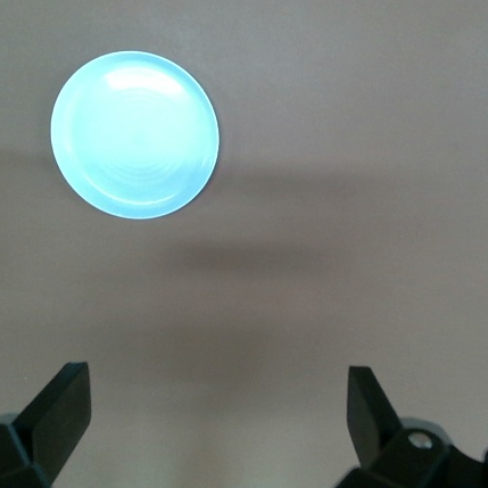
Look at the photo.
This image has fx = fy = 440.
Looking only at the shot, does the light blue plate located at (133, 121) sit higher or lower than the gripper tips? Higher.
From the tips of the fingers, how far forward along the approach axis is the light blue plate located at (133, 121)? 355 mm.
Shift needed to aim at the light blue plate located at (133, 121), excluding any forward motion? 121 mm left; 129 mm up.
